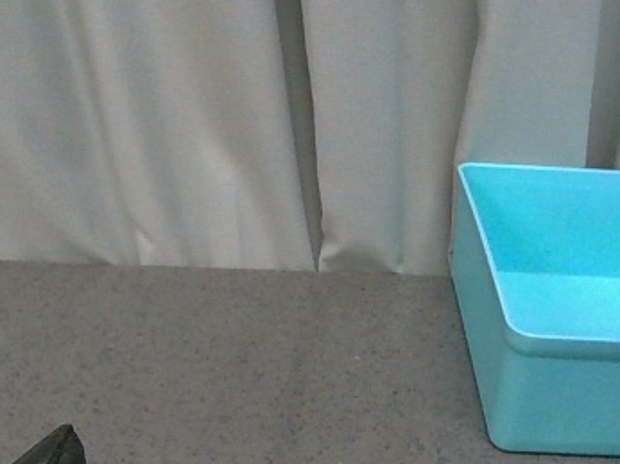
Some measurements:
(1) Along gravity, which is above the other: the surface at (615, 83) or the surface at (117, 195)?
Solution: the surface at (615, 83)
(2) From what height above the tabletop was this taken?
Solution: 33.8 cm
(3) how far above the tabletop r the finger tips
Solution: 26.6 cm
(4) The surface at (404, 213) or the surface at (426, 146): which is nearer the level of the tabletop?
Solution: the surface at (404, 213)
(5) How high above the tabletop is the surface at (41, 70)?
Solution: 17.4 cm
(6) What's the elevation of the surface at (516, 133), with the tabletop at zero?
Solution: 13.6 cm
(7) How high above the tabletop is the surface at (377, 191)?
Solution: 8.6 cm
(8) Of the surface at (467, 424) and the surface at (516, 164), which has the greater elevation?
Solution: the surface at (516, 164)
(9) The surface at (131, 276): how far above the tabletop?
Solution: 0.0 cm
